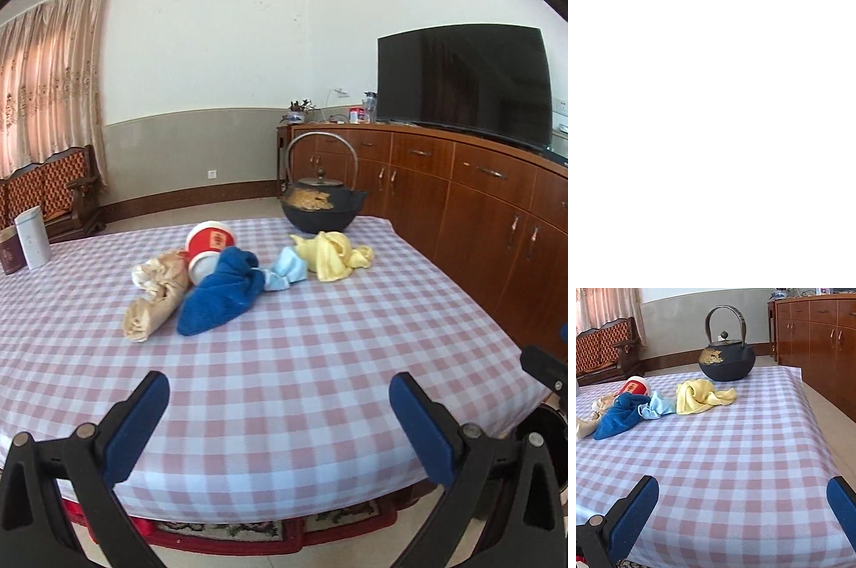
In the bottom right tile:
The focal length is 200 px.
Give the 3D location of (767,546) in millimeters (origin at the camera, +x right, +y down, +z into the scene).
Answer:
(39, 101, 144)

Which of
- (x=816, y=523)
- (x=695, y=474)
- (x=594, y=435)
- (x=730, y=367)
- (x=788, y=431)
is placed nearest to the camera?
(x=816, y=523)

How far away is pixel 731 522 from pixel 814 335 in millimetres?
1513

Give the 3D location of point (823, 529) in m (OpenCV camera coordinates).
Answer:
(0.088, 0.089, 0.138)

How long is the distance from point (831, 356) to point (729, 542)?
134.2 centimetres

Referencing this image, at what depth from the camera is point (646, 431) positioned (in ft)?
1.111

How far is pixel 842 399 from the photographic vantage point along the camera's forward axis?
3.563 ft

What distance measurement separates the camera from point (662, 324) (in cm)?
238.2

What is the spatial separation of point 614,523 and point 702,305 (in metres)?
2.742

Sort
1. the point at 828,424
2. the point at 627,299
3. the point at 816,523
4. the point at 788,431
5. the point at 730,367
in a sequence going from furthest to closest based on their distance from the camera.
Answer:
the point at 627,299 → the point at 828,424 → the point at 730,367 → the point at 788,431 → the point at 816,523

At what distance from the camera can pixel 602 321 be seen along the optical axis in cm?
224.3

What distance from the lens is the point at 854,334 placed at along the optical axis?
2.671 ft

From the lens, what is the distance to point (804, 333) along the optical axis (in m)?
1.404

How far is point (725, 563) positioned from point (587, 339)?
3.101 m

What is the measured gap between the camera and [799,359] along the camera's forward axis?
1.623 metres

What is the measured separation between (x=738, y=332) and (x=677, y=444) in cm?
257.2

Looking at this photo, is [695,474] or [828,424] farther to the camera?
[828,424]

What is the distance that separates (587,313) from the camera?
213.0cm

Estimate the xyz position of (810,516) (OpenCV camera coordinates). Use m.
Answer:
(0.081, 0.081, 0.153)

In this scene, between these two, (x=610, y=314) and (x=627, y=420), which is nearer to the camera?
(x=627, y=420)

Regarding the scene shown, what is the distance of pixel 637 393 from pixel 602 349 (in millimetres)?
2528

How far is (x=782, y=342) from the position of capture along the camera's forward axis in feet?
6.310

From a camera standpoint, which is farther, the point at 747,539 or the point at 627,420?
the point at 627,420
